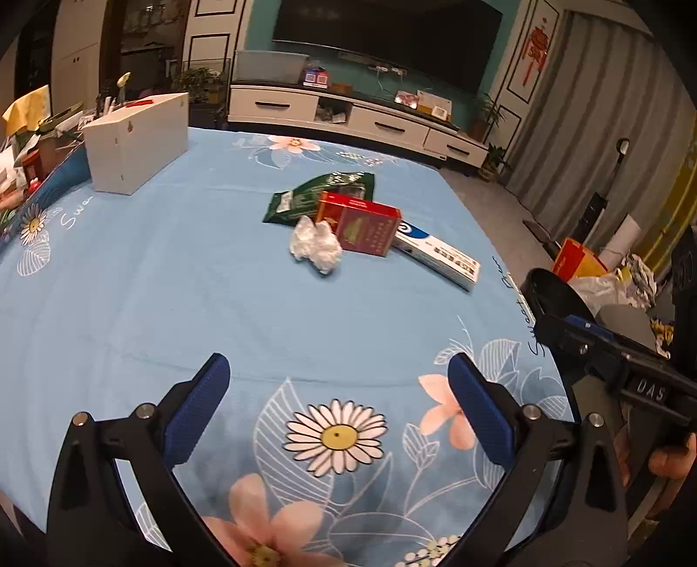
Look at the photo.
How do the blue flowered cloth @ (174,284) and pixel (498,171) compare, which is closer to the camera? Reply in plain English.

Of the blue flowered cloth @ (174,284) and pixel (498,171), the camera is closer to the blue flowered cloth @ (174,284).

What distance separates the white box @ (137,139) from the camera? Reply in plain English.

The distance between the lens and the white box @ (137,139) is 25.9cm.

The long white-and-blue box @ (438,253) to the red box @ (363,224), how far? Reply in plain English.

As the crow flies, the long white-and-blue box @ (438,253) to the red box @ (363,224) is 10.0cm.

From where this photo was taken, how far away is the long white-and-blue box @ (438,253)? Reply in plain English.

By my estimate, the long white-and-blue box @ (438,253) is 30.6cm from the camera.

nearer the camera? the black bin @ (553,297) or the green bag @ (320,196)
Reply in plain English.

Looking at the black bin @ (553,297) and the green bag @ (320,196), the camera sits closer to the green bag.

